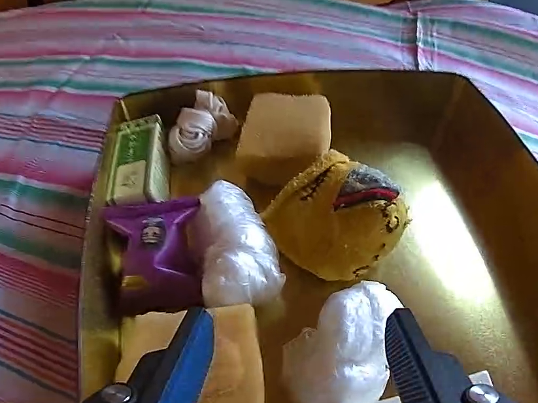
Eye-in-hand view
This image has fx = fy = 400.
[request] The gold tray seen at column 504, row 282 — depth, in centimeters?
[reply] 24.1 cm.
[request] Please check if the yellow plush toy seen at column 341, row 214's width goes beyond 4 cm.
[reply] Yep.
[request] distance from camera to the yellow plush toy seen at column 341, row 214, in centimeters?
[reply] 20.2 cm.
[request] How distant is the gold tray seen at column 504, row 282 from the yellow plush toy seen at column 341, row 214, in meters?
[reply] 0.131 m.
